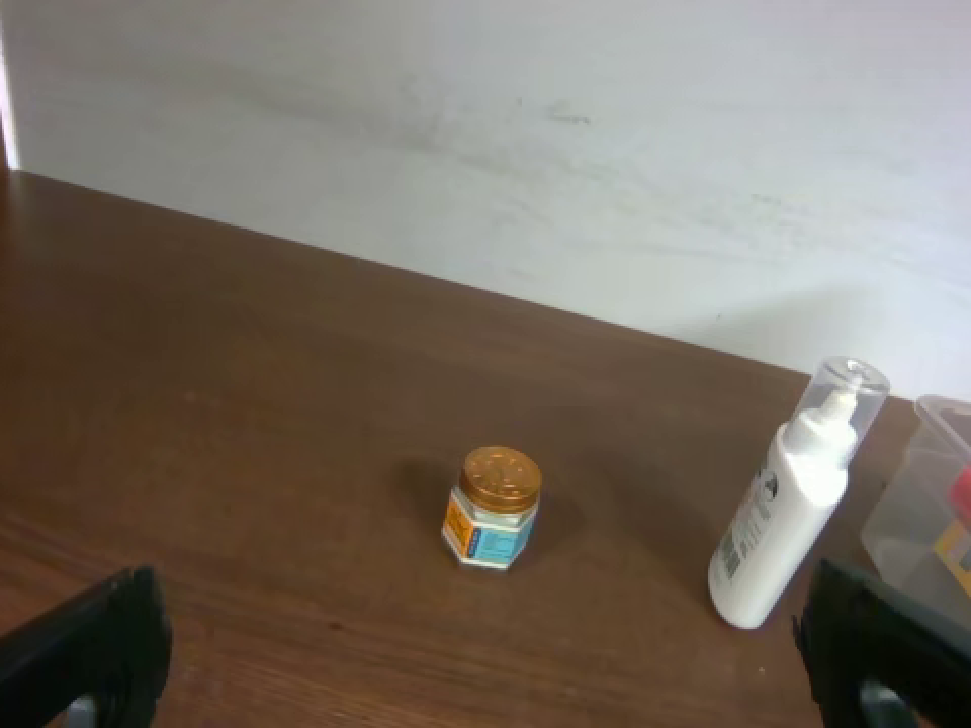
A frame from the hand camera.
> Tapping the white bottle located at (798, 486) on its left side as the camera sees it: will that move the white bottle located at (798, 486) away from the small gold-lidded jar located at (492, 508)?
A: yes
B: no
A: yes
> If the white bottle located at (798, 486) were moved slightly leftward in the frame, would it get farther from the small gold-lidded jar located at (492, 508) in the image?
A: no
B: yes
A: no
